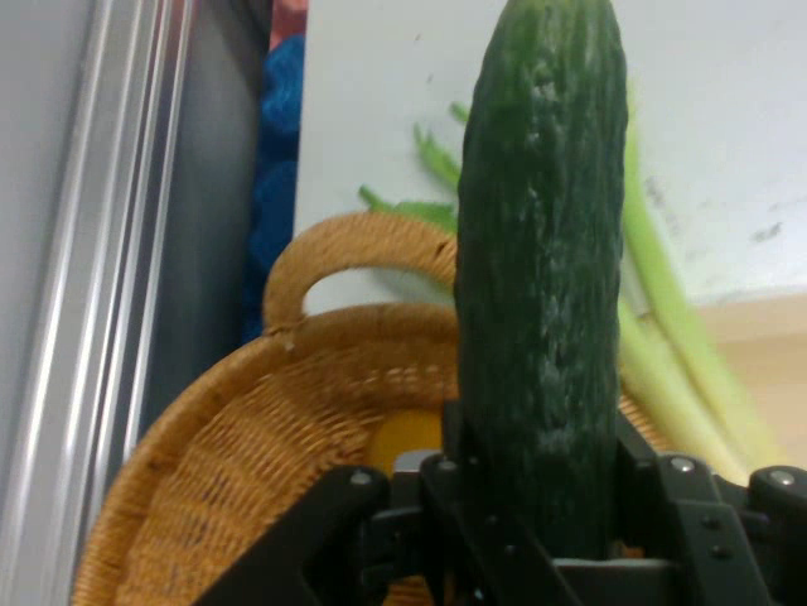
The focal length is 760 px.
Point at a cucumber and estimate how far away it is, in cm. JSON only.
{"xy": [541, 253], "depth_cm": 13.0}
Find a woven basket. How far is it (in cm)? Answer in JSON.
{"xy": [213, 481], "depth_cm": 37.5}
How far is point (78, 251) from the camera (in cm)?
53.1
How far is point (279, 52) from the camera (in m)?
0.749
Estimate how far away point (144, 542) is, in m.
0.355
